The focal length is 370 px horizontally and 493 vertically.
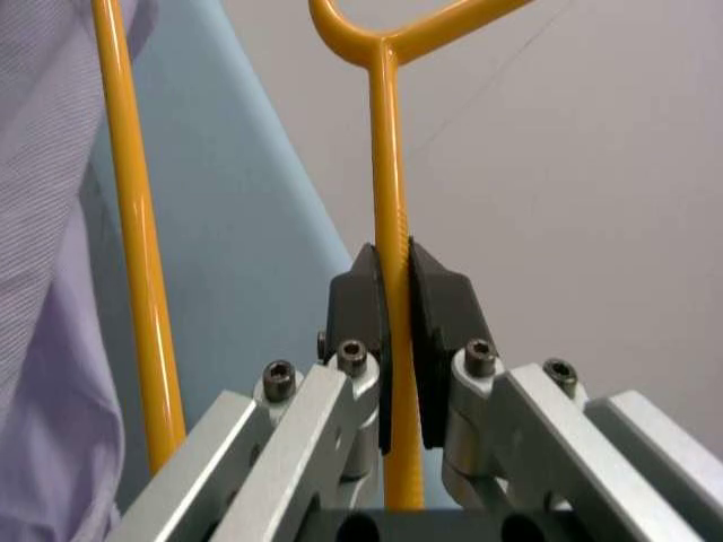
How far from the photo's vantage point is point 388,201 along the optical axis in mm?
133

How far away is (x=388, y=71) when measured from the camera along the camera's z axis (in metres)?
0.147

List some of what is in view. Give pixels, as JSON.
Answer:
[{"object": "hanger", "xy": [388, 169]}]

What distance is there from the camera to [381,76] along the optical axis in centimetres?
14.6

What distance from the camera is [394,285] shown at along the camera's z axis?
0.128 m

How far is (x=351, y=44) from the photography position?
0.502 feet
